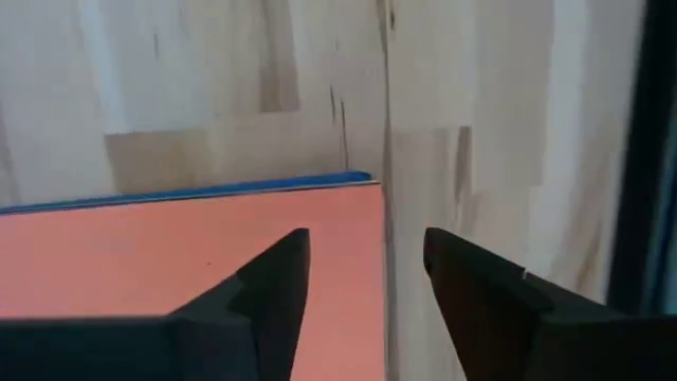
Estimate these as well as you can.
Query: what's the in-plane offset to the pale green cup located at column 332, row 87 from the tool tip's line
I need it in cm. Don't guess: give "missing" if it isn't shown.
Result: missing
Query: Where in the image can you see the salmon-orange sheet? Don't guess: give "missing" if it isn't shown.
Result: column 159, row 254
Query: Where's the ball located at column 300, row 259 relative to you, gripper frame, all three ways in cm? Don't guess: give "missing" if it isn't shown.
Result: missing
